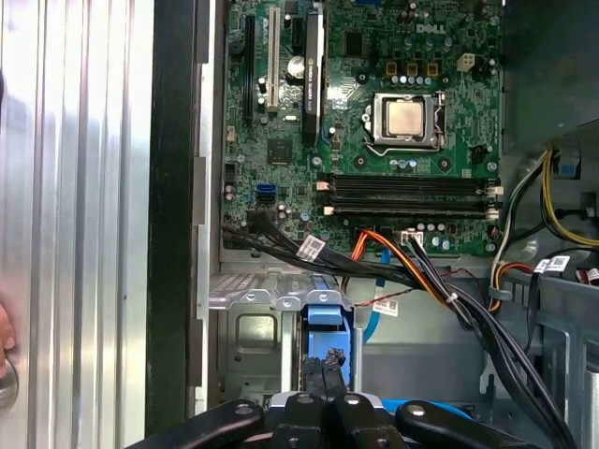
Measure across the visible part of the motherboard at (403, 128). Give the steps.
Real size ≈ 24.3 cm
Endpoints: (226, 128), (500, 128)
Size in the image = 500 − 226 = 274 px
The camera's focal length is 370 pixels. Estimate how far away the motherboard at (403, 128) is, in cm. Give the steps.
Distance = focal length × real size ÷ size in the image = 370 × 24.3 ÷ 274 = 32.8 cm
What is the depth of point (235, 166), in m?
0.315
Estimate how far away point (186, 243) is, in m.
0.167
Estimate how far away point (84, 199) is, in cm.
33.8
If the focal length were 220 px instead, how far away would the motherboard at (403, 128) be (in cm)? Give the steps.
Distance = focal length × real size ÷ size in the image = 220 × 24.3 ÷ 274 = 19.5 cm
